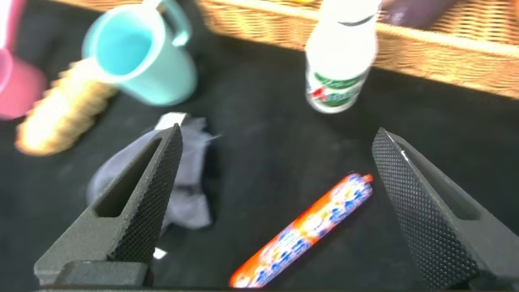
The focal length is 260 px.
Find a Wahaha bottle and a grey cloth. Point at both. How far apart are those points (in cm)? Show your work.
Wahaha bottle: pixel (341, 45), depth ≈ 17.5 cm
Grey cloth: pixel (188, 213), depth ≈ 27.6 cm
Offset in the image plane ≈ 18.8 cm
Depth offset = 27.6 - 17.5 = 10.1 cm
Straight-line distance = sqrt(offset in the image plane^2 + depth offset^2) = sqrt(18.8^2 + 10.1^2) = 21.3 cm
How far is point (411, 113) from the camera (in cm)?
26.8
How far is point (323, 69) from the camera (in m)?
0.203
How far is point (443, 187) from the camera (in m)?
0.092
